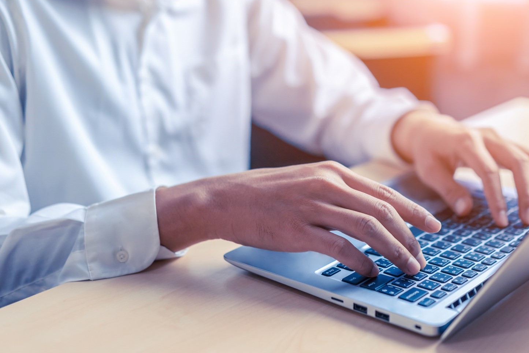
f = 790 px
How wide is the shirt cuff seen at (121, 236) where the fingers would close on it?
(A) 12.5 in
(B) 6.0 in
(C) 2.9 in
(C) 2.9 in
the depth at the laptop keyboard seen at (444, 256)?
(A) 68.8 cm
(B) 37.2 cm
(A) 68.8 cm
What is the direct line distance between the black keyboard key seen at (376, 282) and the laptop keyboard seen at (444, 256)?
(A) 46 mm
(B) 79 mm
(B) 79 mm
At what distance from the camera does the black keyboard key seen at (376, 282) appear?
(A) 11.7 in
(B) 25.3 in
(B) 25.3 in
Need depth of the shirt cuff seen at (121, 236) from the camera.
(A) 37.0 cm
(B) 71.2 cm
(B) 71.2 cm
